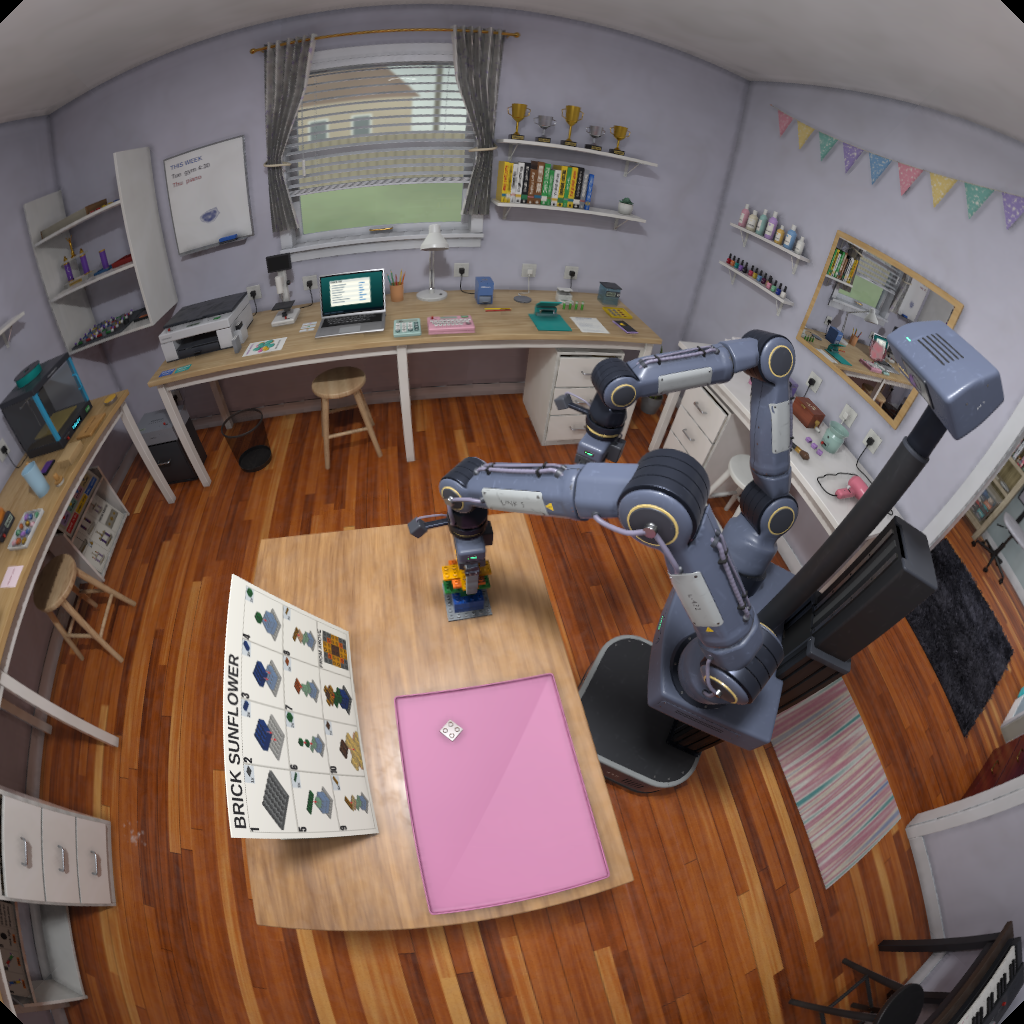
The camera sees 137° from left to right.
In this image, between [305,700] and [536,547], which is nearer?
[305,700]

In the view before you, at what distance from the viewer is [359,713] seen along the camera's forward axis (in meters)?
0.728

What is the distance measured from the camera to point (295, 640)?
26.58 inches

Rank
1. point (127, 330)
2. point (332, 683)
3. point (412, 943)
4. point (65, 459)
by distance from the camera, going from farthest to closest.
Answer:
point (127, 330)
point (65, 459)
point (412, 943)
point (332, 683)

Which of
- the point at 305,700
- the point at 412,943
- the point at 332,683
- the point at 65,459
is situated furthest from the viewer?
the point at 65,459

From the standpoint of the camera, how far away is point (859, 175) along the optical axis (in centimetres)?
101.9

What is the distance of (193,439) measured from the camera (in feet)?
6.626

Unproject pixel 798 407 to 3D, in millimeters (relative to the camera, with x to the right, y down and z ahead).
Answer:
(1330, -485, 1632)

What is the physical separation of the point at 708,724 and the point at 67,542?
2627 millimetres

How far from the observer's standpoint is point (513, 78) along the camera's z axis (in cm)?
131.3

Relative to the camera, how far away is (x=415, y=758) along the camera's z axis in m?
0.681

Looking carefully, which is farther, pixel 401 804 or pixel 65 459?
pixel 65 459

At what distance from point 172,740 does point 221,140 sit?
2.741 metres

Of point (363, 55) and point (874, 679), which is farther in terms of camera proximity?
point (874, 679)

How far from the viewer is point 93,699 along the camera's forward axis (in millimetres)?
1133

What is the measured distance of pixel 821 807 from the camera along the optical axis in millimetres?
1153

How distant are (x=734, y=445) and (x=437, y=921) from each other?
225.8cm

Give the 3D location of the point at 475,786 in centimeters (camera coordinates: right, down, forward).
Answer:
(-6.6, 49.4, 65.7)

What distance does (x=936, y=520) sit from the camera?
3.616 feet

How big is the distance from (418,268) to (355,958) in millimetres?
3071

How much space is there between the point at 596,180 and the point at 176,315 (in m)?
2.365

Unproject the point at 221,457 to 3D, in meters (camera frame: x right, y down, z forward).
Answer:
(-1.798, -0.337, 2.205)

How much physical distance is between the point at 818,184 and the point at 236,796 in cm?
286.0
